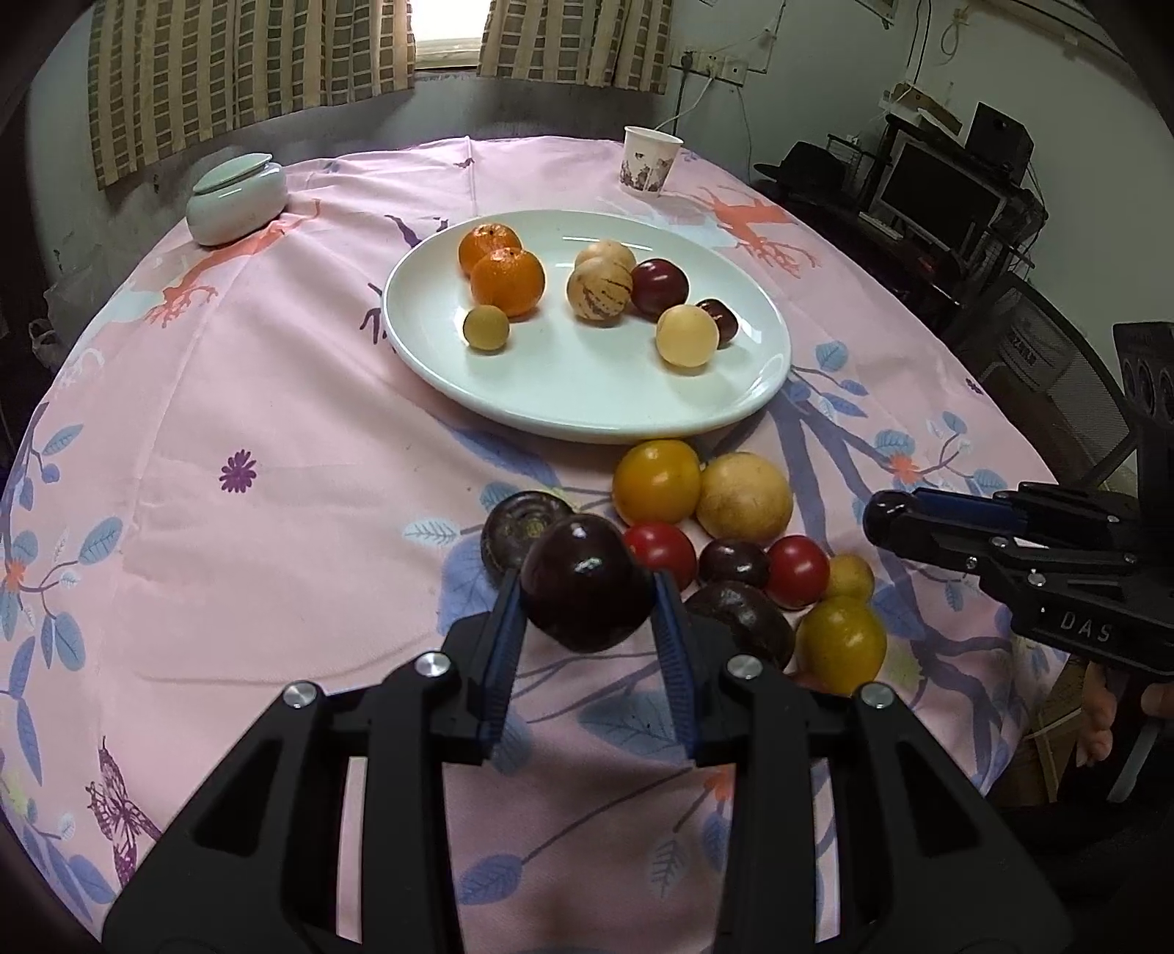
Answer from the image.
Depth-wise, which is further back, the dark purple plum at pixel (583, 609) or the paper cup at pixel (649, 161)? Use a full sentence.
Of the dark purple plum at pixel (583, 609) and the paper cup at pixel (649, 161), the one farther from the camera is the paper cup.
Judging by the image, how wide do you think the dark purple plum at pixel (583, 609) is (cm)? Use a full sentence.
A grasp on the dark purple plum at pixel (583, 609) requires a jaw opening of about 3.0 centimeters.
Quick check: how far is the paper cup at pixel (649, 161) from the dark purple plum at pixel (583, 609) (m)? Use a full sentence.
A string stretched from the paper cup at pixel (649, 161) to the dark purple plum at pixel (583, 609) would measure 0.523 meters.
